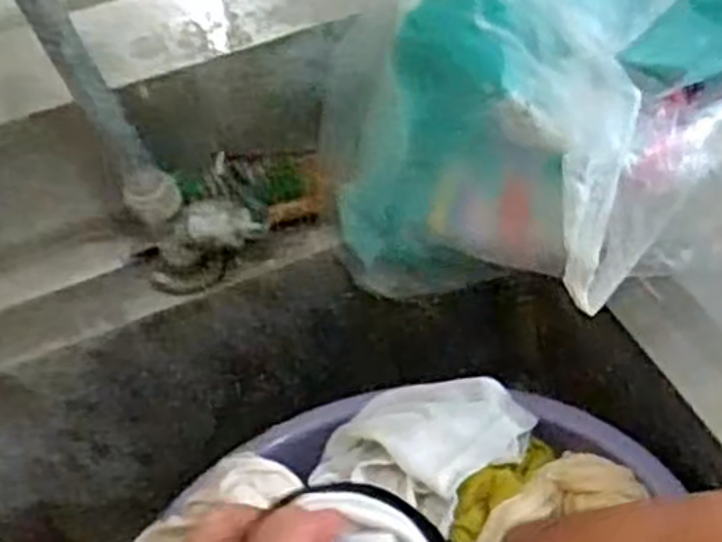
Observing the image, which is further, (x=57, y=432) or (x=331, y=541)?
(x=57, y=432)

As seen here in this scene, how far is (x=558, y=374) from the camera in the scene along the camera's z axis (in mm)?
701

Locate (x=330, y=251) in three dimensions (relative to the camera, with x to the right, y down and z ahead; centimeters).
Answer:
(-1.7, -1.0, 63.2)

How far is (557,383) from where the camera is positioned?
70.4cm

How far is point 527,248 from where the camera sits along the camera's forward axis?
550mm

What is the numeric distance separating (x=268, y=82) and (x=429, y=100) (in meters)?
0.183

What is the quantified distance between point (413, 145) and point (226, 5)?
7.09 inches

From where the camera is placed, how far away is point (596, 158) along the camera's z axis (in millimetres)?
465

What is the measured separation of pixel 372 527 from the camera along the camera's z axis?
38.6 centimetres

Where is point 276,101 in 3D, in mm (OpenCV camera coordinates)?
(-47, -100, 638)

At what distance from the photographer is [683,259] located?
0.523m

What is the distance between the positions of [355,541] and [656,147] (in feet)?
0.813

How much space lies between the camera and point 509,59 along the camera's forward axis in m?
0.443

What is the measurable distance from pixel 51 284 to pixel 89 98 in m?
0.159

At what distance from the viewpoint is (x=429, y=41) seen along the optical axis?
453 millimetres

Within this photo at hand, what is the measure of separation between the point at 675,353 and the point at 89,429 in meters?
0.366

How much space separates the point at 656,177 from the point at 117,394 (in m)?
0.356

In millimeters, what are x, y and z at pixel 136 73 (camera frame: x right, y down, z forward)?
(-130, -115, 650)

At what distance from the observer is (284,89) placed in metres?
0.637

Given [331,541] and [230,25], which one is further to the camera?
[230,25]
